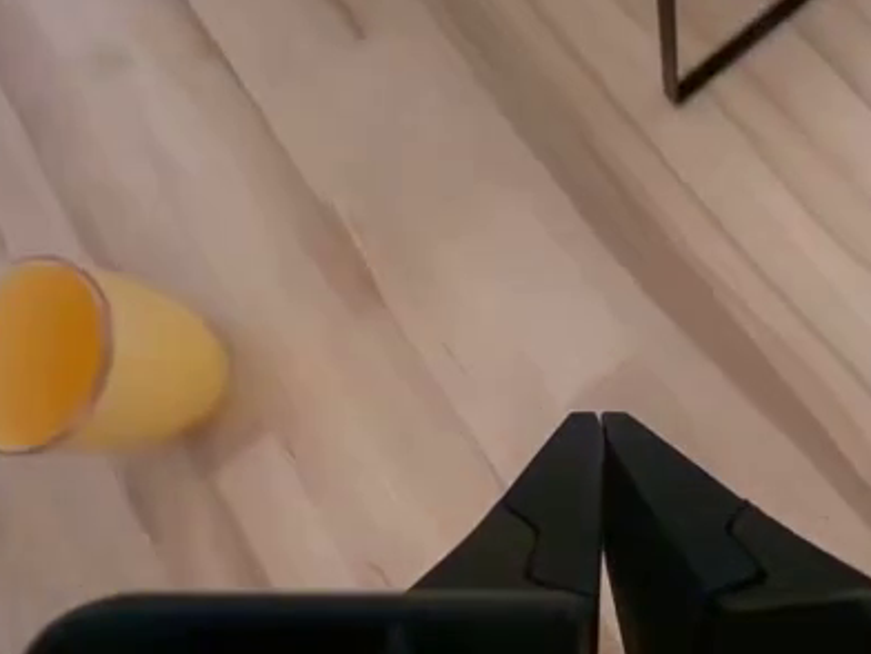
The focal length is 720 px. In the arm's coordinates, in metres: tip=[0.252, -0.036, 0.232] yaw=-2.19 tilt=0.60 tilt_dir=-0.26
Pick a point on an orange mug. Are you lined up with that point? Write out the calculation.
Orange mug: pixel (67, 365)
Where the gripper would land if lowered vertically: (683, 456)
Gap right in the picture: about -0.288 m
Gap up in the picture: about 0.041 m
Picture right, in the arm's axes = (cos(yaw), sin(yaw)) = (cos(-2.19), sin(-2.19)) = (-0.580, -0.814)
Picture up, in the arm's axes = (-sin(yaw), cos(yaw)) = (0.814, -0.580)
Move = gap right * picture right + gap up * picture up = -0.288 * (-0.580, -0.814) + 0.041 * (0.814, -0.580) = (0.200, 0.211) m
Target = tip + move = (0.252, -0.036) + (0.200, 0.211) = (0.452, 0.175) m
Distance to move = sqrt(0.200^2 + 0.211^2) = 0.291 m
Lined up (within 0.02 m)? 0.291 >= 0.02, so no
